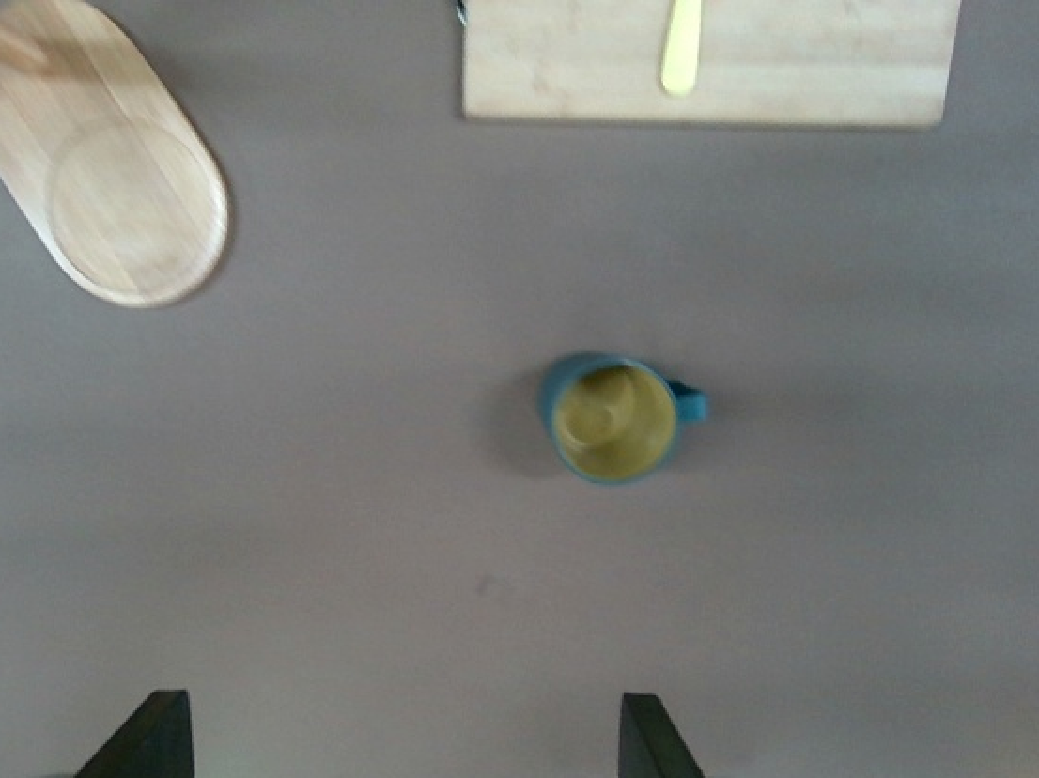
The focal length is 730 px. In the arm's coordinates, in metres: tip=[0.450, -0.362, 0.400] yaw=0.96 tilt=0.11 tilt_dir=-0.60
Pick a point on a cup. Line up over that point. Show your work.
Cup: at (615, 418)
Going straight down, the gripper lands at: (436, 436)
Gap right in the picture ≈ 0.135 m
Gap up in the picture ≈ 0.014 m
Picture right, in the arm's axes = (cos(yaw), sin(yaw)) = (cos(0.96), sin(0.96)) = (0.574, 0.819)
Picture up, in the arm's axes = (-sin(yaw), cos(yaw)) = (-0.819, 0.574)
Move = gap right × picture right + gap up × picture up = 0.135 × (0.574, 0.819) + 0.014 × (-0.819, 0.574) = (0.066, 0.119) m
Target = tip + move = (0.450, -0.362) + (0.066, 0.119) = (0.516, -0.243) m
Distance to move = √(0.066² + 0.119²) = 0.136 m
Already lined up (within 0.02 m)? 0.136 ≥ 0.02, so no
